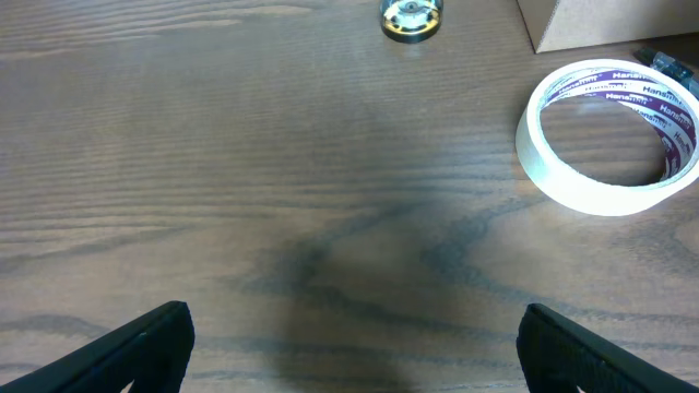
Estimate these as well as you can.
The white tape roll: move left or right to align with the gripper?
A) right
B) left
Answer: B)
What should the robot do to move the pen at (649, 56) to where the white tape roll at (619, 81) is? Give the distances along the camera's left/right, up/down and forward/back.
A) right: 3.5 centimetres / up: 2.3 centimetres / back: 2.1 centimetres
B) left: 3.5 centimetres / down: 2.3 centimetres / back: 2.1 centimetres
C) right: 3.5 centimetres / down: 2.3 centimetres / back: 2.1 centimetres
D) left: 3.5 centimetres / up: 2.3 centimetres / back: 2.1 centimetres
Answer: B)
